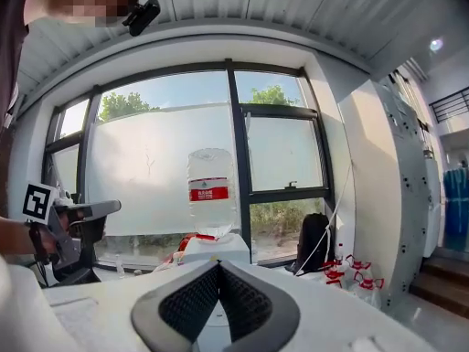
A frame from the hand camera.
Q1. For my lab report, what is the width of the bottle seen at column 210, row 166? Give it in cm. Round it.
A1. 21 cm

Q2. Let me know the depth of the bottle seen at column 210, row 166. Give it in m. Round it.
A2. 0.62 m

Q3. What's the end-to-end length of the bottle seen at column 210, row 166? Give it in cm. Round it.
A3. 43 cm

